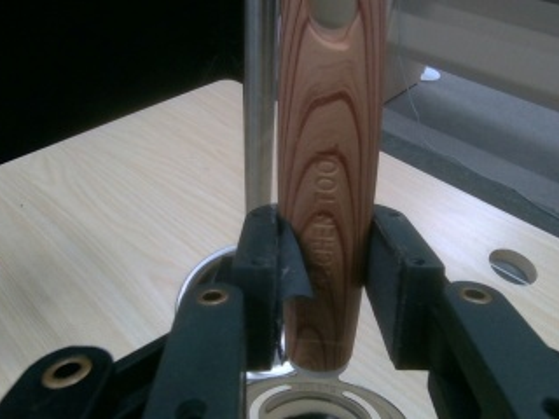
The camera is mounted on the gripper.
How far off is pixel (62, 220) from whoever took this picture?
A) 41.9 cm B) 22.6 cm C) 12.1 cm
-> A) 41.9 cm
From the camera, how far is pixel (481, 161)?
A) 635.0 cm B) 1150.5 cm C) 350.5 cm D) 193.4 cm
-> D) 193.4 cm
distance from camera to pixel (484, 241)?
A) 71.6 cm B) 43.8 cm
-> B) 43.8 cm
